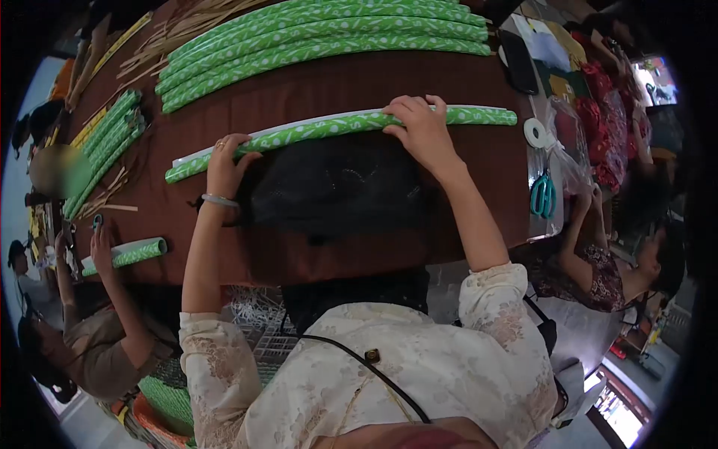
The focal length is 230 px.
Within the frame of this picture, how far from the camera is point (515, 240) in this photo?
39.6 cm

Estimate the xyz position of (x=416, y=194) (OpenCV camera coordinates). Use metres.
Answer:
(0.103, -0.054, 0.354)

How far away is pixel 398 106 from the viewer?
29.0cm

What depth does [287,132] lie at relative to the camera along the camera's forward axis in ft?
1.096

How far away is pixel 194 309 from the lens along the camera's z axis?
26.9 cm

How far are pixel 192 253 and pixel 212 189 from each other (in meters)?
0.106

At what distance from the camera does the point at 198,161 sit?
34.1 cm

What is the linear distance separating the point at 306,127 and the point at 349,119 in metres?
0.069

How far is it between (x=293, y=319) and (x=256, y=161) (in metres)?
0.371

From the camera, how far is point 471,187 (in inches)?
11.62

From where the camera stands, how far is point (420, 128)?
28.1cm

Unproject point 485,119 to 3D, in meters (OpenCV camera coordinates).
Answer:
(0.239, -0.196, 0.325)

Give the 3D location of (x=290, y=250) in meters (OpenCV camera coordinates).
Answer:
(-0.103, 0.036, 0.375)

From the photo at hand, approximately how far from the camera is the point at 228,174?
1.059 ft

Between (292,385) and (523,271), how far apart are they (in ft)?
1.219

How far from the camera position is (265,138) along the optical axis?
0.335m
